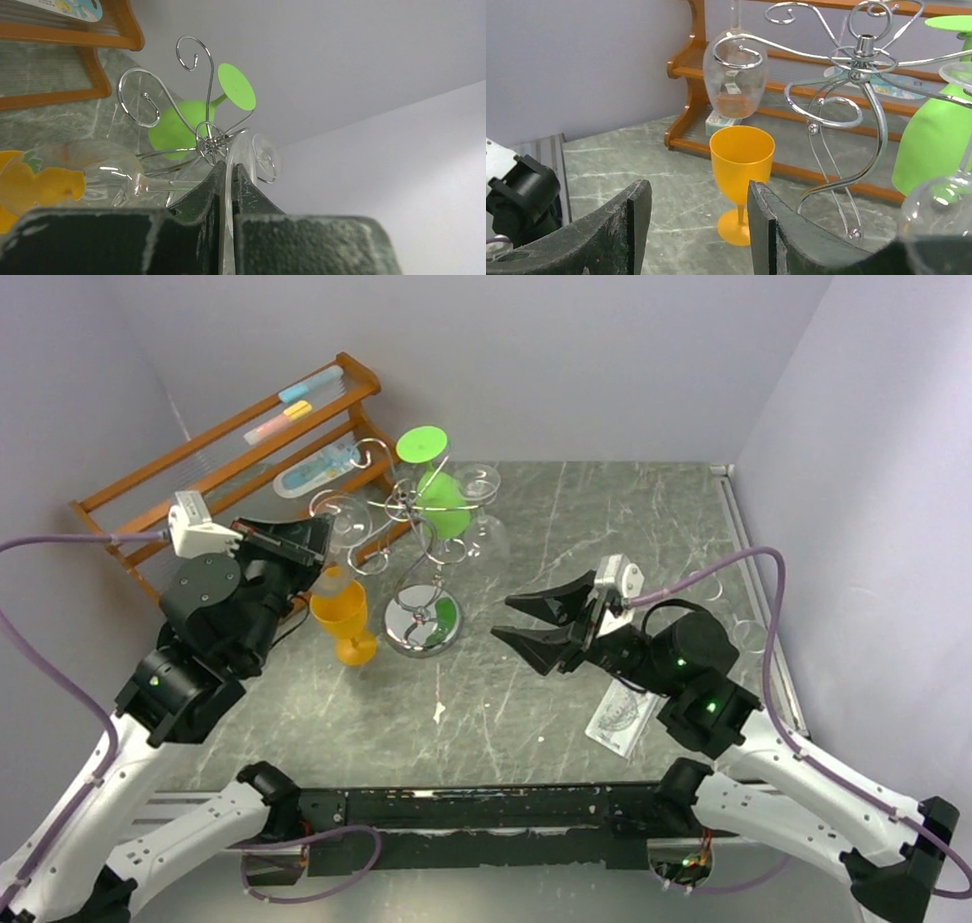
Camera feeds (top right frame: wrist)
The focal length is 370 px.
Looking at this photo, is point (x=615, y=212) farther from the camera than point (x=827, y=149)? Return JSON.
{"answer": false}
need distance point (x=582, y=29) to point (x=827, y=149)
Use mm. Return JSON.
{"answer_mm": 514}
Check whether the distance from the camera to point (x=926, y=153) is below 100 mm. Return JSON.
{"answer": false}
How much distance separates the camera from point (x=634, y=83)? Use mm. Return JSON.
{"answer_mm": 779}
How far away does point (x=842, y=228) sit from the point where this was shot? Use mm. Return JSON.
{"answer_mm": 574}
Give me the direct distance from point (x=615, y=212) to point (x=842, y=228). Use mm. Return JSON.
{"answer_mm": 530}
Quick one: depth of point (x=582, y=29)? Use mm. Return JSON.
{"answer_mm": 679}
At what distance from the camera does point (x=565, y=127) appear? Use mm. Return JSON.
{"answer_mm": 771}
